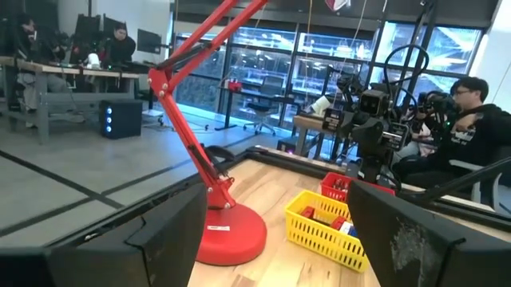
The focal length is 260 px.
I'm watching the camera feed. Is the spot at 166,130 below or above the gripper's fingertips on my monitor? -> above
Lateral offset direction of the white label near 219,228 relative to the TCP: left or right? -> left
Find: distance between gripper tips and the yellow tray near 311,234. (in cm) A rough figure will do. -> 33 cm
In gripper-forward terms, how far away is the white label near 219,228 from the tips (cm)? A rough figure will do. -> 23 cm
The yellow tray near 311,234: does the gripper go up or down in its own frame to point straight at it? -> down
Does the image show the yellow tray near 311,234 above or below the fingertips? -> below
